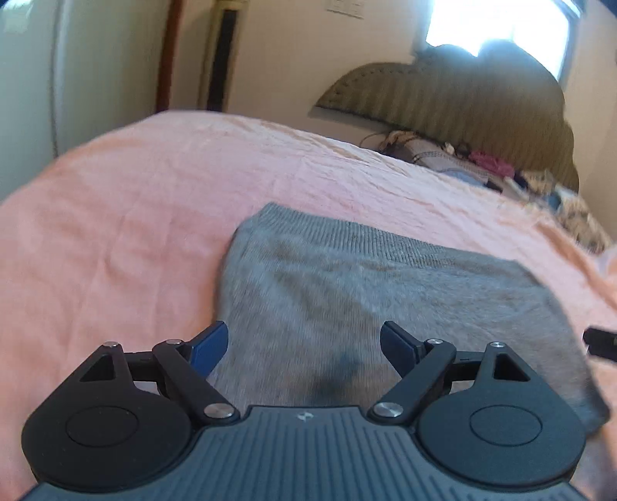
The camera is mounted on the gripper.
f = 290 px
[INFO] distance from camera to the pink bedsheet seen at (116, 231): 23.2 centimetres
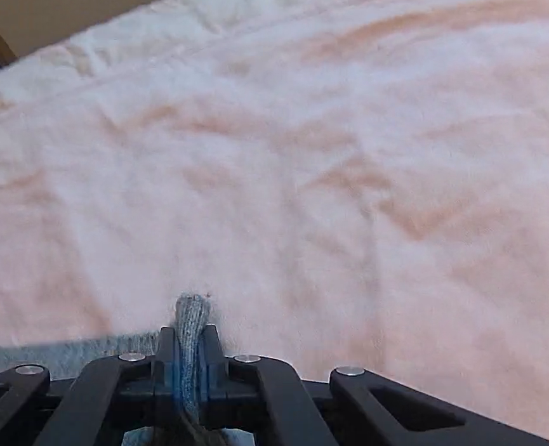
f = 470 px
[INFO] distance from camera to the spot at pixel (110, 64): 36.7 centimetres
